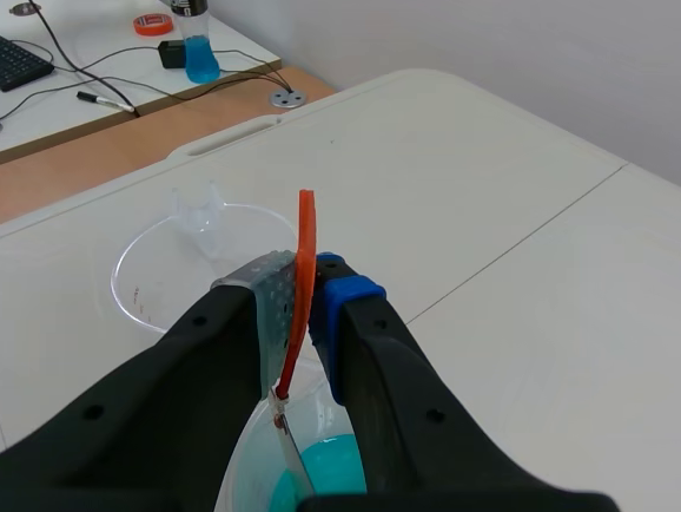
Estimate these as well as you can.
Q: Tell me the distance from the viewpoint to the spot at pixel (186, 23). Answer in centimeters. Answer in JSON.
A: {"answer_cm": 90.0}
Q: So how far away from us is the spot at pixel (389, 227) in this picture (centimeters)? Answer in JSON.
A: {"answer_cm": 38.2}
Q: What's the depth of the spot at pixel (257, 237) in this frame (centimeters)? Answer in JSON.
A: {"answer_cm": 37.2}
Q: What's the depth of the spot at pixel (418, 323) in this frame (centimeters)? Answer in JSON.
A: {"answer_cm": 31.7}
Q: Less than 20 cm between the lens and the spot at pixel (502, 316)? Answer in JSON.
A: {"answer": false}
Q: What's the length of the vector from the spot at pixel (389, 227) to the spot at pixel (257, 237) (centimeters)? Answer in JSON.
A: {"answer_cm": 10.8}
